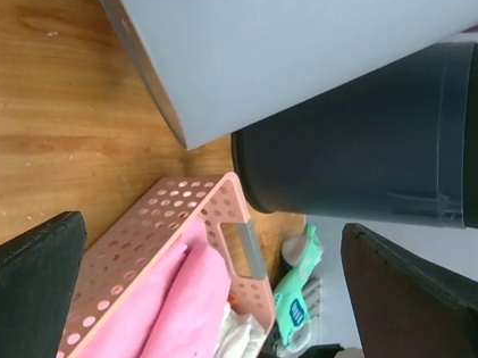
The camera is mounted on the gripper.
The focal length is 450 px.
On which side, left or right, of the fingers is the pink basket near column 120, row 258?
left
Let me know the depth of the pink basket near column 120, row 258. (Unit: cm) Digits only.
34.8
